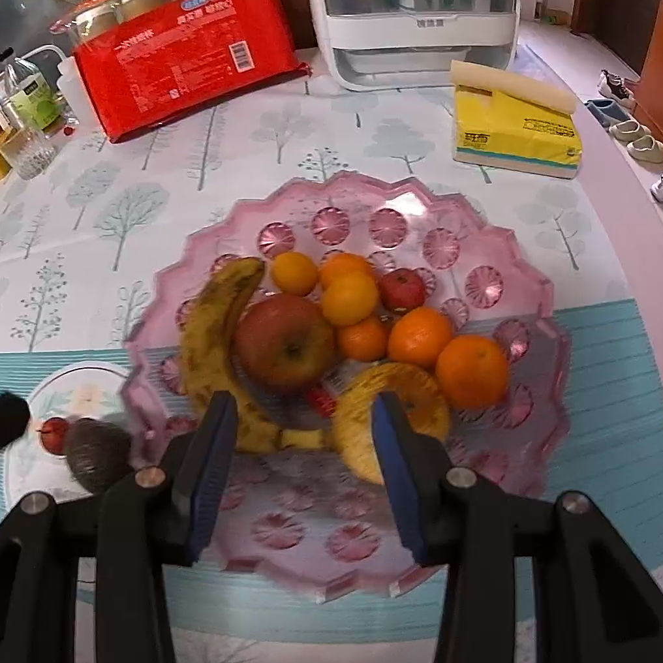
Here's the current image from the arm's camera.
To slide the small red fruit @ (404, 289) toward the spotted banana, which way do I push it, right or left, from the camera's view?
left

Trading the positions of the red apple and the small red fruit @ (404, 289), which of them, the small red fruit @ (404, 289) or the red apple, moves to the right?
the red apple

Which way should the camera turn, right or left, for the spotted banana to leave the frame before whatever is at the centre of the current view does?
right

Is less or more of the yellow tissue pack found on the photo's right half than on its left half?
more

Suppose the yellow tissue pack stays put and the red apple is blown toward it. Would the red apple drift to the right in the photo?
yes

